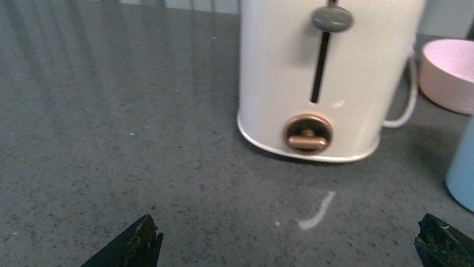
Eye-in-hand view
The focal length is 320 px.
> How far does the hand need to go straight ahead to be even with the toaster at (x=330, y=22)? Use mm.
Close to 110 millimetres.
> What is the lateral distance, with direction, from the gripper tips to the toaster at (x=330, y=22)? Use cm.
My estimate is 3.4 centimetres right.
